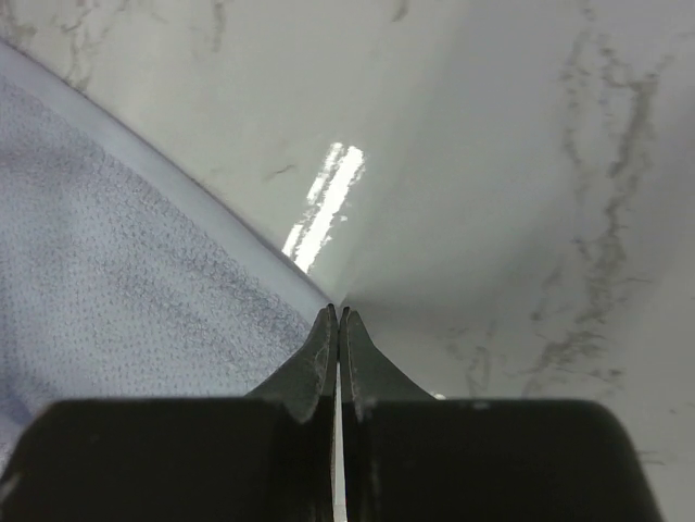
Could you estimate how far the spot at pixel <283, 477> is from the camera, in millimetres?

Maybe 40 millimeters.

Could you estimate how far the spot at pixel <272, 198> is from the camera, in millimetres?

Maybe 157 millimeters.

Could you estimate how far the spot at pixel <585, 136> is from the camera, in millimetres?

Maybe 120 millimeters.

